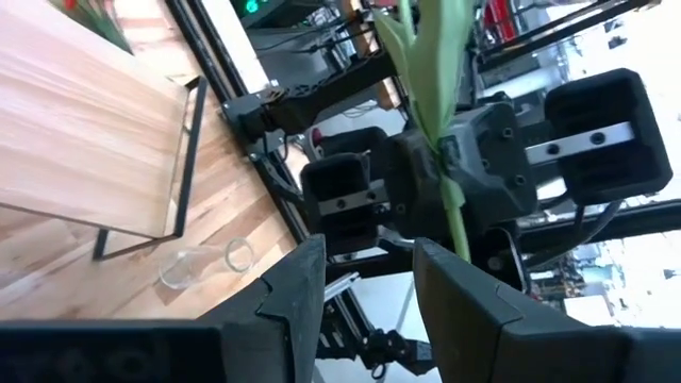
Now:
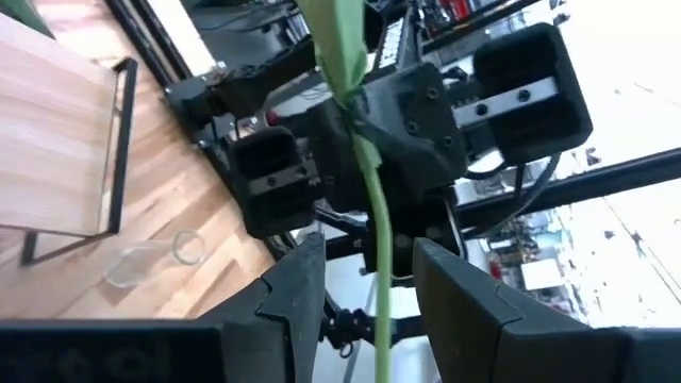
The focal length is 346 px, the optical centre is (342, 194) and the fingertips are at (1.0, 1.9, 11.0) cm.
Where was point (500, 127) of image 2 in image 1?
[570, 165]
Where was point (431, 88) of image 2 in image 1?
[507, 128]
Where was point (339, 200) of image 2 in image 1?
[410, 229]
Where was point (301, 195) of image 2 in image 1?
[366, 218]
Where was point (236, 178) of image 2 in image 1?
[307, 197]
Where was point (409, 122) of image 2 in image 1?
[482, 160]
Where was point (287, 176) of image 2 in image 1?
[357, 200]
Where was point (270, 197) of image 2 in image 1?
[336, 218]
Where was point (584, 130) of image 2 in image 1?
[664, 175]
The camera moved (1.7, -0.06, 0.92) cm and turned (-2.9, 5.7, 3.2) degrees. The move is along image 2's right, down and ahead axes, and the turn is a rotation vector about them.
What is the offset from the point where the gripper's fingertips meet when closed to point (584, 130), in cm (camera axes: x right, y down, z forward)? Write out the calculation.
In image 1: (664, 175)
Lens distortion: small
With the camera's turn undone = (664, 175) rotated by (2.9, -5.7, -3.2) degrees = (605, 144)
Shift in x = 605 - 584 = 21 px
Pixels from centre = 605 - 342 = 263 px
Depth = (focal length * move right - pixels from centre * move ahead) / shift = (346 * 1.7 - 263 * 0.92) / 21 = (588.2 - 241.96) / 21 = 346.24 / 21 = 16.5 cm
Right of the camera ≈ 11.7 cm
Down from the camera ≈ -3.1 cm
From the fingertips = (right, down, depth) - fingertips = (11.7, -3.1, 16.5) - (1.0, 1.9, 11.0) = (10.7, -5.0, 5.5) cm
Would closing now pinch that exact spot? no
